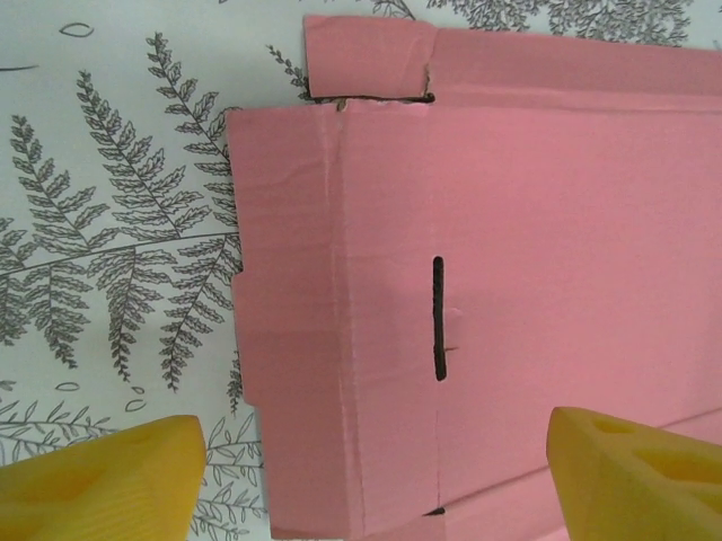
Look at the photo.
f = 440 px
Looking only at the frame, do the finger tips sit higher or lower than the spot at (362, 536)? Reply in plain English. The finger tips are higher in the frame.
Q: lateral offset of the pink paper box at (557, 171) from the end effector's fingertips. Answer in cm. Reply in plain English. 6.5 cm right to line up with the pink paper box.
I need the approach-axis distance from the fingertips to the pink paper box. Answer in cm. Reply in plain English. 8.2 cm ahead.
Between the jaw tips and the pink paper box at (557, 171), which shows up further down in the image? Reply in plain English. The jaw tips are further down in the image.
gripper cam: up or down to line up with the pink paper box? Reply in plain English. It's up.
